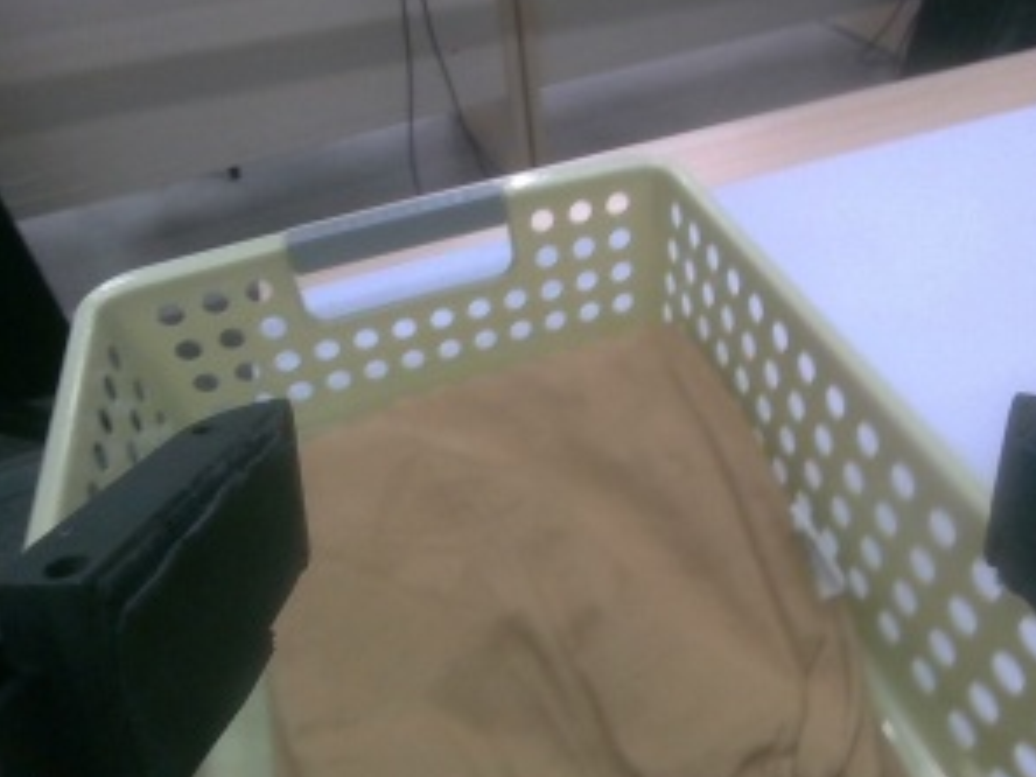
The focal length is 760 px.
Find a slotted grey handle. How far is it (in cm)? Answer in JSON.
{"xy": [397, 239], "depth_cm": 27.1}
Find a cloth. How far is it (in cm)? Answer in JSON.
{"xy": [565, 558], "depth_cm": 22.8}
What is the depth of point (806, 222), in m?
0.40
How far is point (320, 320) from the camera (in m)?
0.28
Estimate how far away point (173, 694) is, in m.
0.07
